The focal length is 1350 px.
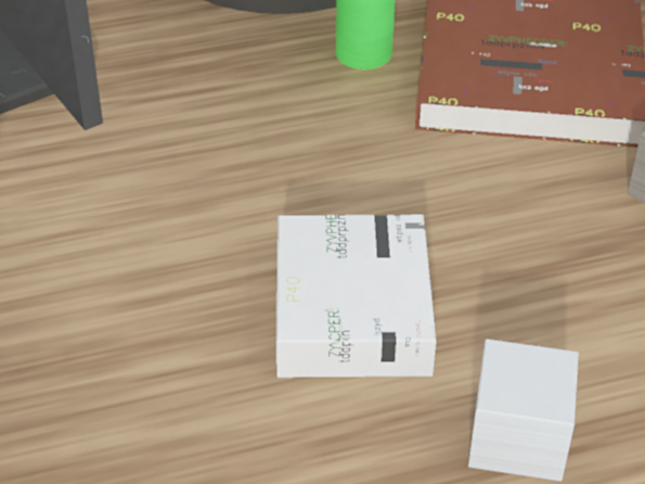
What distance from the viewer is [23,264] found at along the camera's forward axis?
2.104 feet

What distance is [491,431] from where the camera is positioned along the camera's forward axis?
0.54 meters

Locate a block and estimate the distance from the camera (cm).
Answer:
(525, 410), 53.3 cm

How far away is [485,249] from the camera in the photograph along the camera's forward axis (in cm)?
65.1

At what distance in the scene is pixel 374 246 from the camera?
0.62m

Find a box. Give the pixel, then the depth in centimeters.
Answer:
[353, 296], 59.4 centimeters

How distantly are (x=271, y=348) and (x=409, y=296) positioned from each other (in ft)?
0.22

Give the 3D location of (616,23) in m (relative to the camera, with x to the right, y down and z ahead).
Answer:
(0.163, -0.121, 0.751)

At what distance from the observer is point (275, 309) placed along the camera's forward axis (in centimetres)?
62.2

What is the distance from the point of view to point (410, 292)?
597 millimetres

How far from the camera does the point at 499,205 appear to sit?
672mm

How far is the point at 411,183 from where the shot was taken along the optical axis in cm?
68.3

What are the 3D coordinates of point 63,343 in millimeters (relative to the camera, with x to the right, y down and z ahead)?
(-116, 45, 606)
